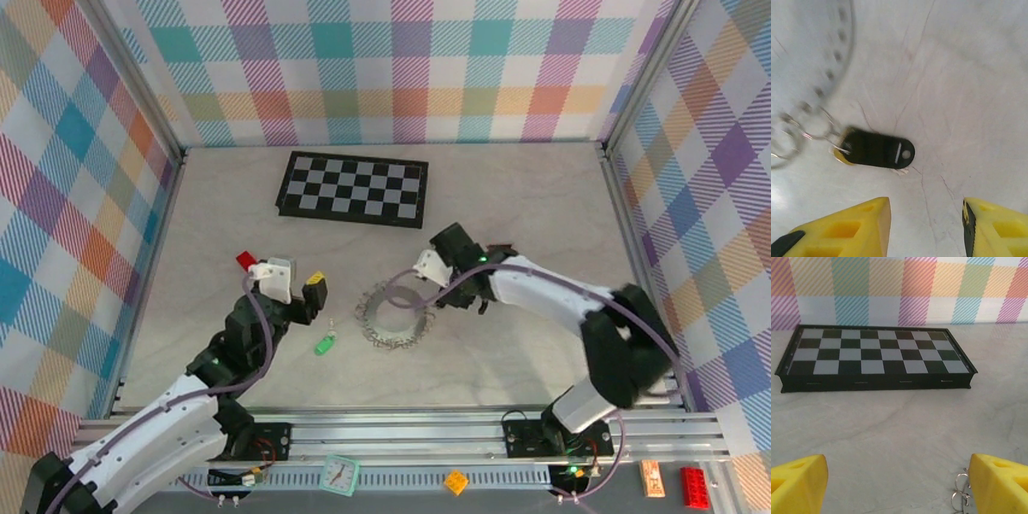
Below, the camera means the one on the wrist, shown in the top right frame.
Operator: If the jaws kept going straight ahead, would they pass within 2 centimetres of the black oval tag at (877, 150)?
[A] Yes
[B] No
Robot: [B] No
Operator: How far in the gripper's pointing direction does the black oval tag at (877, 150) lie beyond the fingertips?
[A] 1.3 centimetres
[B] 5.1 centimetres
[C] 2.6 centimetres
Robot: [B] 5.1 centimetres
